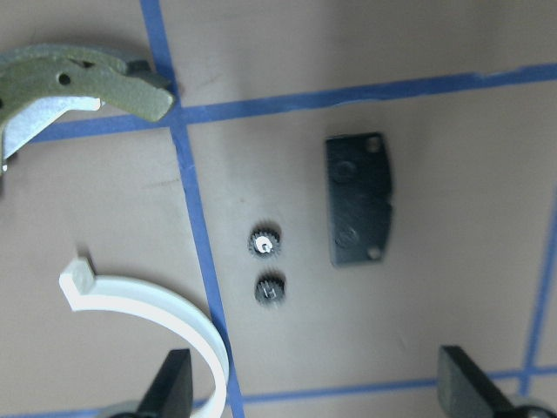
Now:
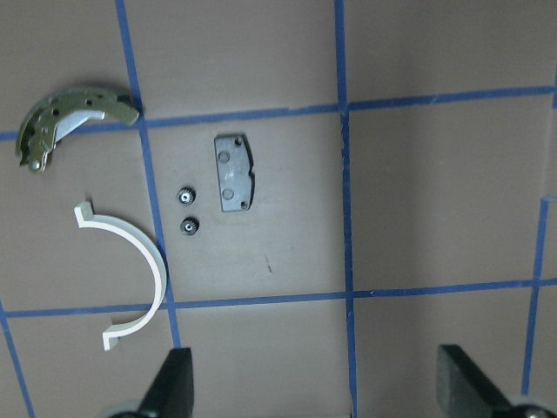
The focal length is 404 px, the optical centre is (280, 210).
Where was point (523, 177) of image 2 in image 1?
out of view
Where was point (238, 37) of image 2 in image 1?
out of view
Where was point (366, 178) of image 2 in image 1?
out of view
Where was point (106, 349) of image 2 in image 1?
hidden
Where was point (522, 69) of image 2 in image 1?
out of view
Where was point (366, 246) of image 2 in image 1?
out of view
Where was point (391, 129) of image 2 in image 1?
out of view
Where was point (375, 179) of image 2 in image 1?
out of view
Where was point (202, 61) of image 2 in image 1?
out of view
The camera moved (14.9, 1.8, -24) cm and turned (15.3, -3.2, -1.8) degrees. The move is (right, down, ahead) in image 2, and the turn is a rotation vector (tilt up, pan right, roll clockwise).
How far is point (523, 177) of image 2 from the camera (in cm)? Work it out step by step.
Same point in image 1: out of view, so can't triangulate
Depth ≈ 46.7 cm
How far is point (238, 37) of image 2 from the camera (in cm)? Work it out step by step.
Same point in image 1: out of view, so can't triangulate
Depth ≈ 45.8 cm
